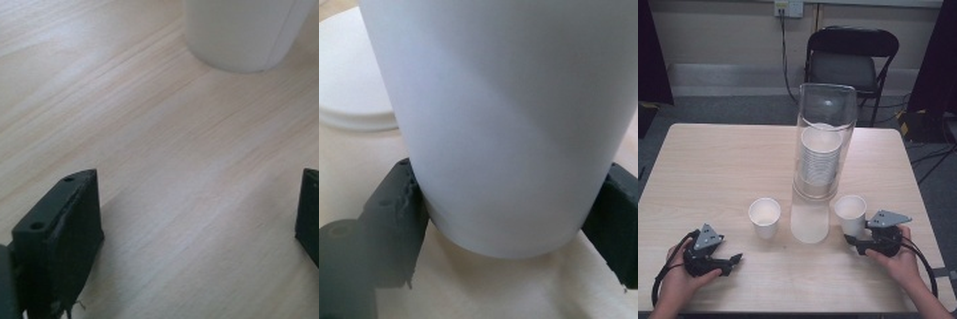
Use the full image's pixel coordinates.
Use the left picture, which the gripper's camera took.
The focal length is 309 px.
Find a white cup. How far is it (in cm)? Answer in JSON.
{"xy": [245, 31], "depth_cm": 12.4}
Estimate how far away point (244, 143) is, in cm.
12.4
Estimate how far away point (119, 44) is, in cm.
15.8
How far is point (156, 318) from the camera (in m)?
0.09
